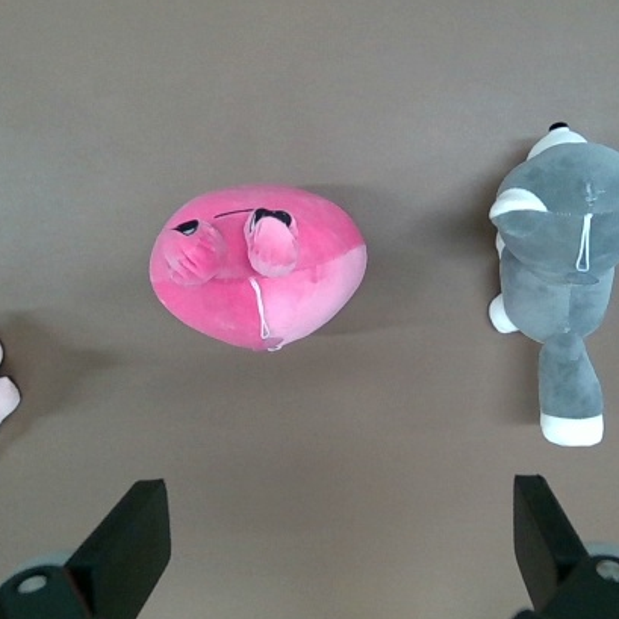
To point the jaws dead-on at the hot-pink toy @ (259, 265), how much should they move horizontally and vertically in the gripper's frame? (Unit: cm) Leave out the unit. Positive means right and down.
[-7.4, -3.6]
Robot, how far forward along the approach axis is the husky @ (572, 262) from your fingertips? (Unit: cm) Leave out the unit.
28.9
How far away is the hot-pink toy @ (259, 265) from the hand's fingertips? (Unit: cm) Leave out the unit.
27.7
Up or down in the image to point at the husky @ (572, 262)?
up
